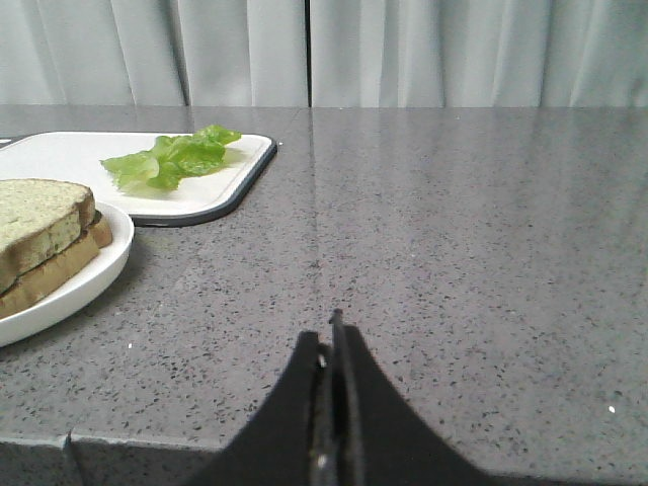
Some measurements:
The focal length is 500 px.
is the spot at pixel column 116, row 314 further away than 10 centimetres from cam
A: No
B: Yes
B
Tell me the distance from the viewpoint to the spot at pixel column 104, row 332.
A: 18 centimetres
B: 59 centimetres
C: 27 centimetres
D: 40 centimetres
C
Guess how far the spot at pixel column 544, row 415 is from the lens.
A: 7 centimetres
B: 21 centimetres
C: 12 centimetres
D: 4 centimetres
B
